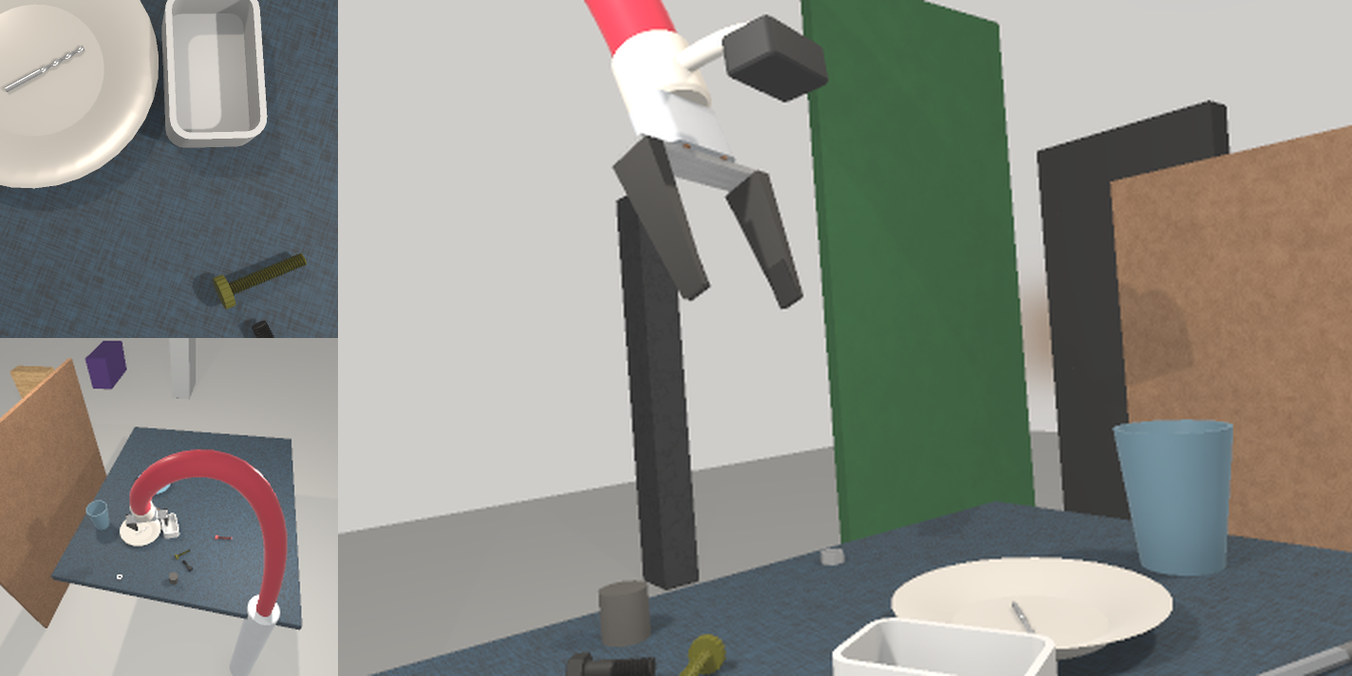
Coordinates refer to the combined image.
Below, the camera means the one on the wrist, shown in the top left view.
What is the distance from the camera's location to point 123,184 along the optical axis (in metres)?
0.317

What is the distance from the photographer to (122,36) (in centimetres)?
31.8

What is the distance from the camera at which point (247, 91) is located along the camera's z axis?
0.329m

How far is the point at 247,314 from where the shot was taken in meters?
0.314

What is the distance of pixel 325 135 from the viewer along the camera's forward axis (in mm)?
333

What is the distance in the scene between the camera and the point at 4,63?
1.038ft

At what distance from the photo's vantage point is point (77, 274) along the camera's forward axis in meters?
0.308

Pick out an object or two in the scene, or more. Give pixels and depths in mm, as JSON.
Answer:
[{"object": "tray", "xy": [213, 68], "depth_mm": 329}, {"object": "bolt", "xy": [254, 279], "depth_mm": 305}, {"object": "plate", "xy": [20, 35], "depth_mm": 320}]

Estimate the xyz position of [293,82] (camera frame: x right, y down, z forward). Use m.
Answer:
(0.080, -0.056, 0.336)

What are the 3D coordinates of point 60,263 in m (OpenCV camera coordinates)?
(-0.065, 0.057, 0.308)

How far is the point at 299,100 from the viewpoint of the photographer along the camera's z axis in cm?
33.5
